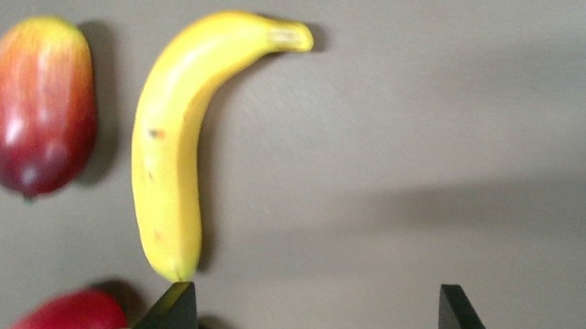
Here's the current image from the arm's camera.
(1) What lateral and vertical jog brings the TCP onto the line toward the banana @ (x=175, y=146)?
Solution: Left: 9.3 cm / up: 5.7 cm
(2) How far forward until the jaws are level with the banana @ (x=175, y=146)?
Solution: 9.4 cm
